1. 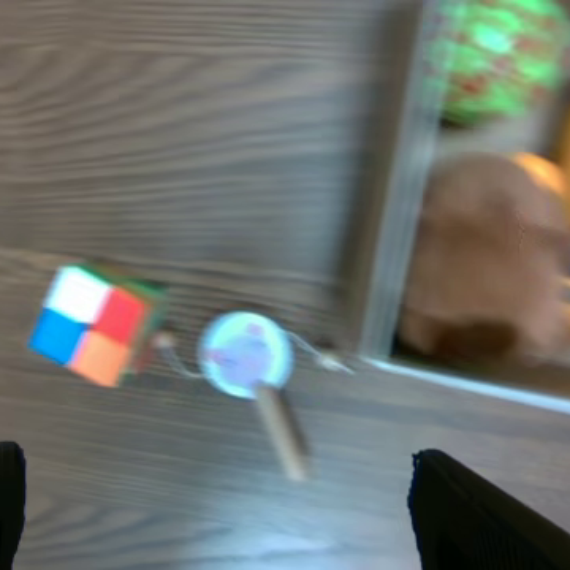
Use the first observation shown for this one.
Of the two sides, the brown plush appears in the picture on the right.
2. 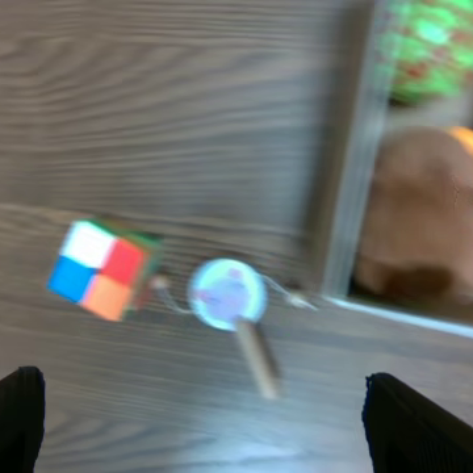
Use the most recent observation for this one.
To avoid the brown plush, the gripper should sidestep left.
